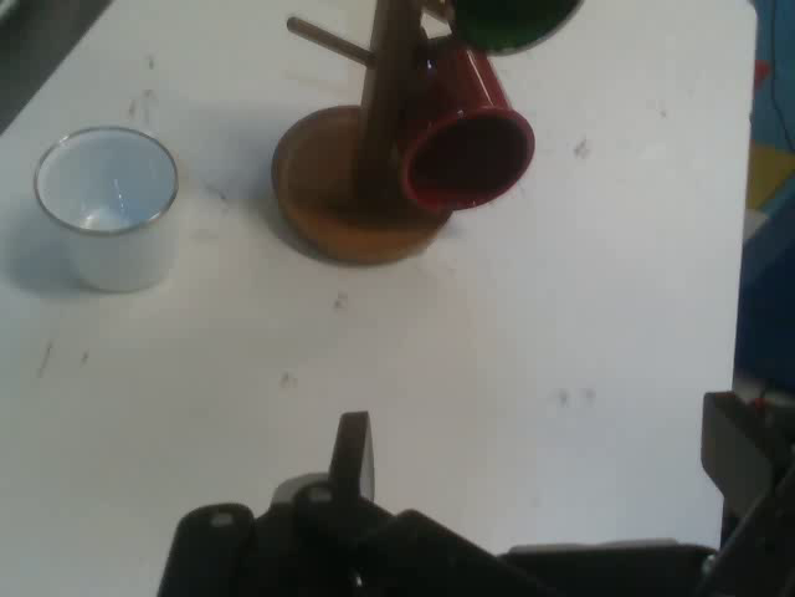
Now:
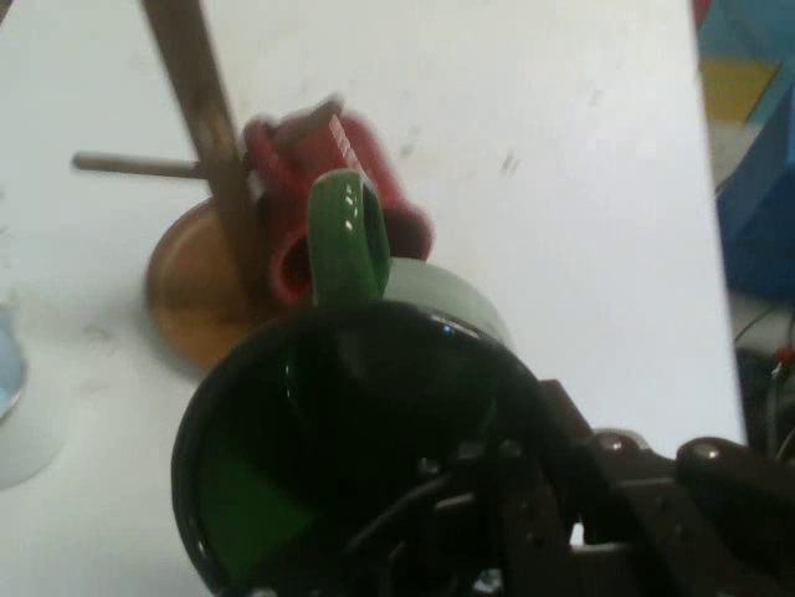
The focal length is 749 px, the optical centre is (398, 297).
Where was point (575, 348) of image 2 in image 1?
[614, 303]
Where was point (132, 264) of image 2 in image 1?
[256, 147]
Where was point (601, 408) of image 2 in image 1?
[627, 353]
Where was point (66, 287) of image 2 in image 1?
[197, 151]
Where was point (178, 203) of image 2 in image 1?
[302, 109]
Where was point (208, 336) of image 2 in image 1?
[315, 215]
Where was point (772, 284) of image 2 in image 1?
[756, 350]
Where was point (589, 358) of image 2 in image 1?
[624, 314]
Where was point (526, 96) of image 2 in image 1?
[607, 99]
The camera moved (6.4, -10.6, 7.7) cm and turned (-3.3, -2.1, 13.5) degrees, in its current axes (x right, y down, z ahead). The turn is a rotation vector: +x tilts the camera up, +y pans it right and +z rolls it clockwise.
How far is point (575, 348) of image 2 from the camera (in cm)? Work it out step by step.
Match in image 1: (614, 303)
Lens distortion: small
Corrected for the turn = (614, 303) rotated by (3.3, 2.1, -13.5) degrees = (635, 205)
Parallax in y = 205 - 348 = -143 px
Pixels from centre = 205 - 297 = -92 px
Depth = (focal length * move down - pixels from centre * move ahead) / parallax = (749 * (-10.6) - (-92) * 7.7) / (-143) = (-7939.4 - (-708.4)) / (-143) = -7231 / (-143) = 50.6 cm
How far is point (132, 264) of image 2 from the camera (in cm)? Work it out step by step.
Match in image 1: (256, 147)
Lens distortion: small
Corrected for the turn = (256, 147) rotated by (3.3, 2.1, -13.5) degrees = (246, 138)
Parallax in y = 138 - 264 = -126 px
Pixels from centre = 138 - 297 = -159 px
Depth = (focal length * move down - pixels from centre * move ahead) / parallax = (749 * (-10.6) - (-159) * 7.7) / (-126) = (-7939.4 - (-1224.3)) / (-126) = -6715.1 / (-126) = 53.3 cm
